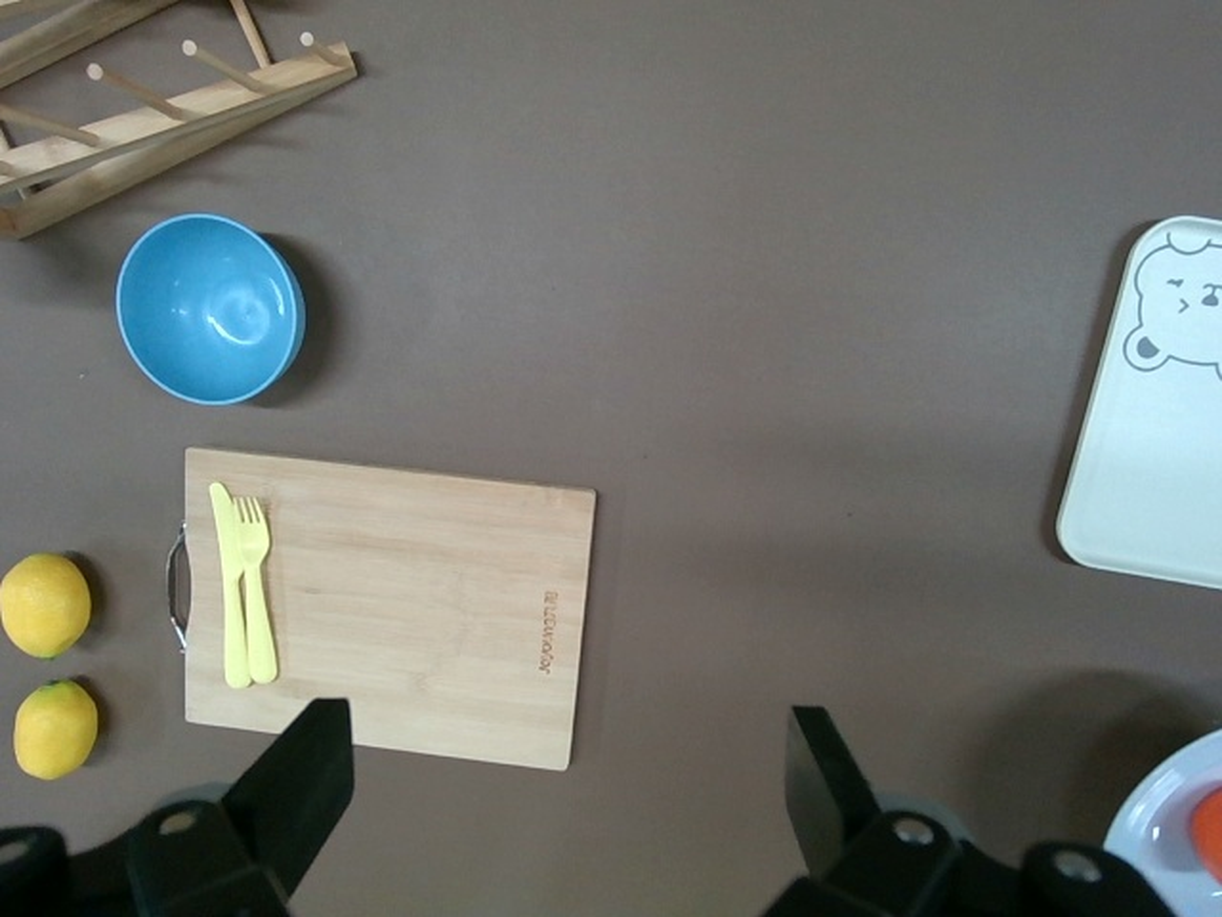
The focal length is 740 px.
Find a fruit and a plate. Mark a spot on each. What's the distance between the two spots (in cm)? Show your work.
Fruit: pixel (44, 591), depth ≈ 57.3 cm
Plate: pixel (1148, 831), depth ≈ 57.6 cm
Gap across the image ≈ 88.5 cm
Depth gap = 57.6 − 57.3 = 0.3 cm
Straight-line distance = √(gap across the image² + depth gap²) = √(88.5² + 0.3²) = 88.5 cm
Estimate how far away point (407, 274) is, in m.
0.570
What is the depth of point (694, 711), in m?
0.612
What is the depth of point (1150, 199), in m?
0.538
